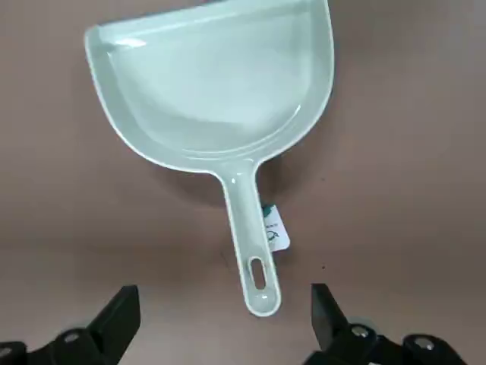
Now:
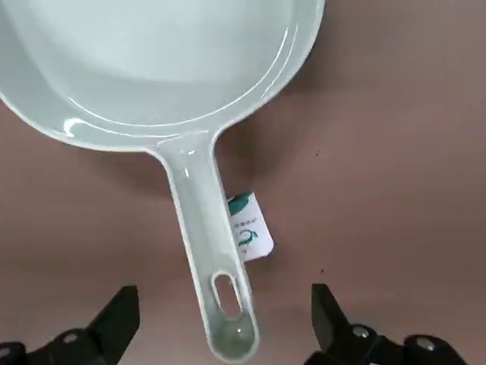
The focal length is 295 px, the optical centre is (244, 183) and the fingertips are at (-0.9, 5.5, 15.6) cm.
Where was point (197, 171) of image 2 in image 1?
[243, 186]
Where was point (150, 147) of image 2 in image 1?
[210, 168]
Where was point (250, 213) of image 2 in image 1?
[273, 219]
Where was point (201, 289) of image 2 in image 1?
[242, 267]
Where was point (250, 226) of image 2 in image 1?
[273, 229]
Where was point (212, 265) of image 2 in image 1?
[249, 252]
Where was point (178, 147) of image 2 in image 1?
[230, 169]
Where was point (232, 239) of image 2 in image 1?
[265, 235]
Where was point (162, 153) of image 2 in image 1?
[219, 173]
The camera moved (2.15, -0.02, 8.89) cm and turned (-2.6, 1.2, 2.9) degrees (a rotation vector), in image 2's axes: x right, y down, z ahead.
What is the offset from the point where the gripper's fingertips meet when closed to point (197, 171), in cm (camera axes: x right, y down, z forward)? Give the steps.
Same point in image 1: (243, 186)
Lens distortion: small
Without the rotation = (243, 186) rotated by (2.6, -1.2, -2.9) degrees = (237, 173)
Parallax in x = 237 - 197 = 40 px
Pixels from centre = 237 - 244 = -7 px
Depth = (focal length * move right - pixels from centre * move ahead) / parallax = (295 * 2.15 - (-7) * 8.89) / 40 = (634.25 - (-62.23)) / 40 = 696.48 / 40 = 17.4 cm
Right of the camera = (x - centre x) * depth / focal length = (197 - 244) * 17.4 / 295 = -2.8 cm
Down from the camera = (y - centre y) * depth / focal length = (171 - 183) * 17.4 / 295 = -0.7 cm
From the fingertips = (right, down, depth) - fingertips = (-2.8, -0.7, 17.4) - (-0.9, 5.5, 15.6) = (-1.9, -6.2, 1.8) cm
If I closed now, would that point be between the fingertips? no
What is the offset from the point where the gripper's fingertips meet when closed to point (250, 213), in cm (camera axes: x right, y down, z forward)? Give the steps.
Same point in image 1: (273, 219)
Lens distortion: small
Without the rotation = (273, 219) rotated by (2.6, -1.2, -2.9) degrees = (268, 204)
Parallax in x = 268 - 250 = 18 px
Pixels from centre = 268 - 244 = 24 px
Depth = (focal length * move right - pixels from centre * move ahead) / parallax = (295 * 2.15 - 24 * 8.89) / 18 = (634.25 - 213.36) / 18 = 420.89 / 18 = 23.4 cm
Right of the camera = (x - centre x) * depth / focal length = (250 - 244) * 23.4 / 295 = 0.5 cm
Down from the camera = (y - centre y) * depth / focal length = (213 - 183) * 23.4 / 295 = 2.4 cm
From the fingertips = (right, down, depth) - fingertips = (0.5, 2.4, 23.4) - (-0.9, 5.5, 15.6) = (1.4, -3.1, 7.8) cm
If I closed now, would that point be between the fingertips? no
